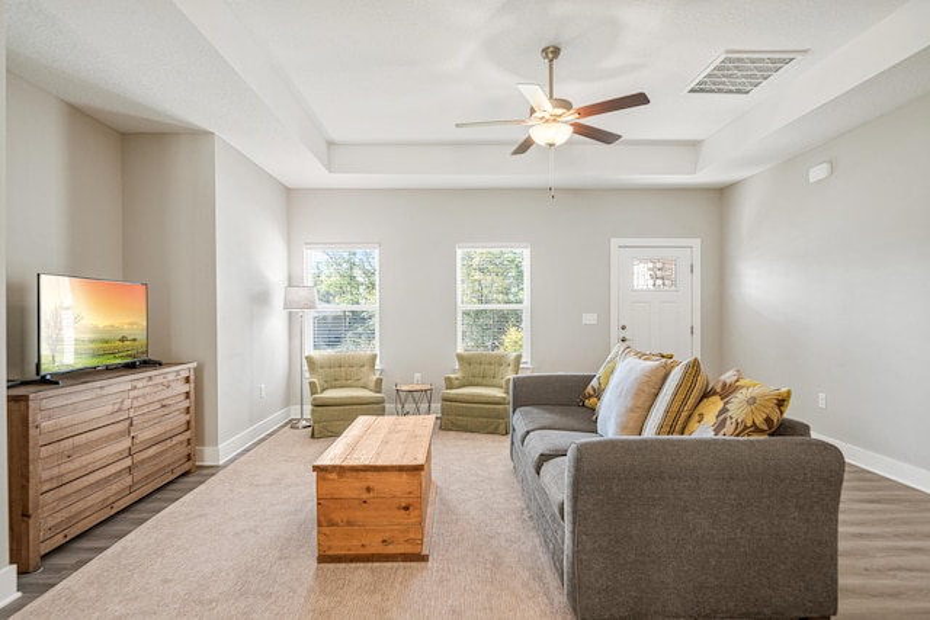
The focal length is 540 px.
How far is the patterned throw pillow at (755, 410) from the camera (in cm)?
208.2
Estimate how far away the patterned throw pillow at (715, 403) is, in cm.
237.1
